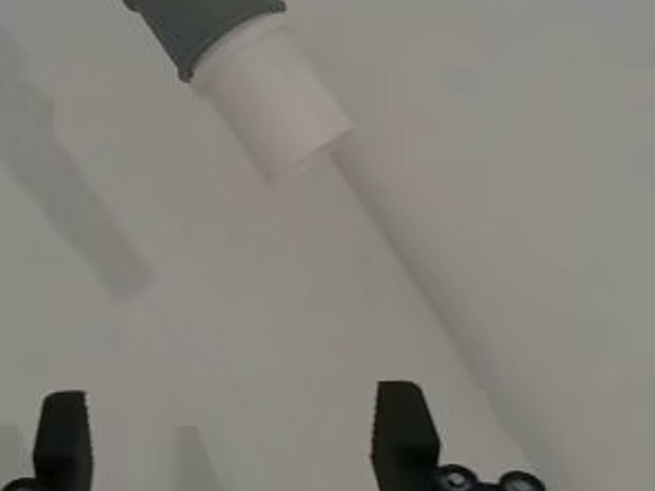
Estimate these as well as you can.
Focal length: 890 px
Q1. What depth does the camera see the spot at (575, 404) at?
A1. 16.6 inches

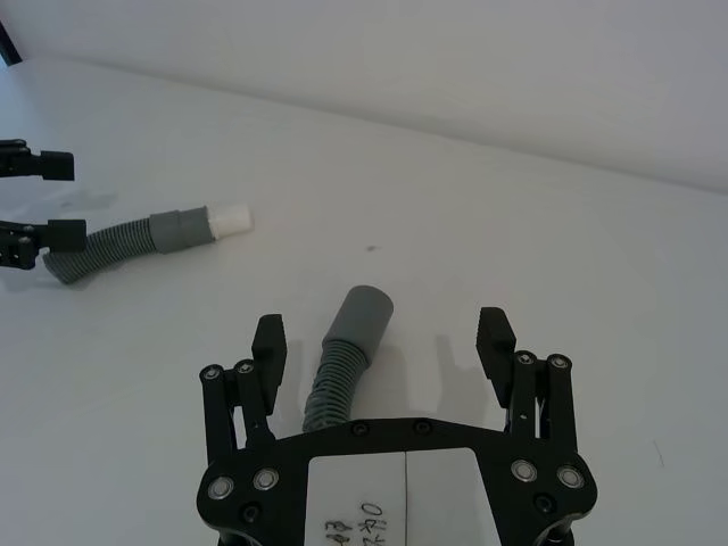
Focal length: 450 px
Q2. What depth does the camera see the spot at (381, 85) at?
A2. 16.9 inches

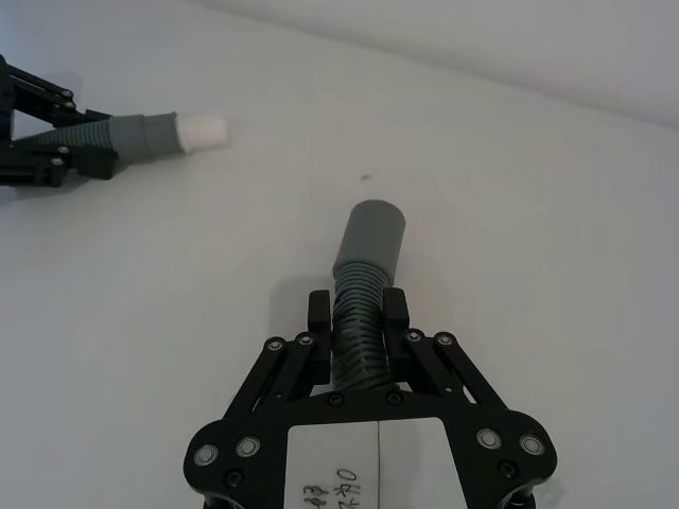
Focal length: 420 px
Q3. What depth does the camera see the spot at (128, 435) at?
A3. 6.8 inches

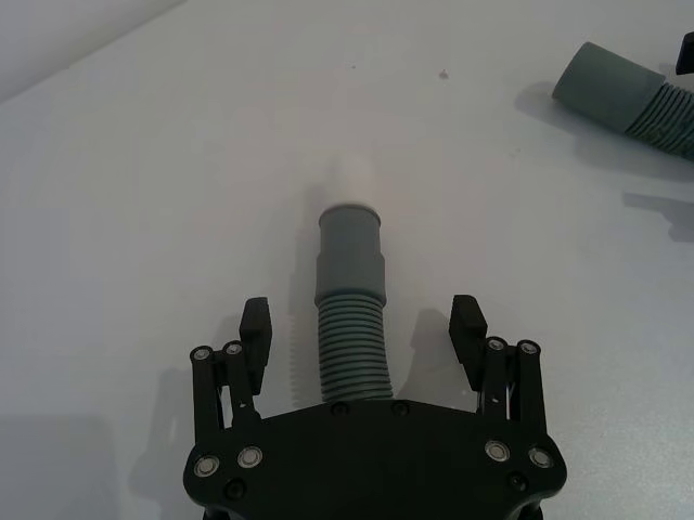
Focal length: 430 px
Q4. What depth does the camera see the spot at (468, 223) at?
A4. 7.5 inches

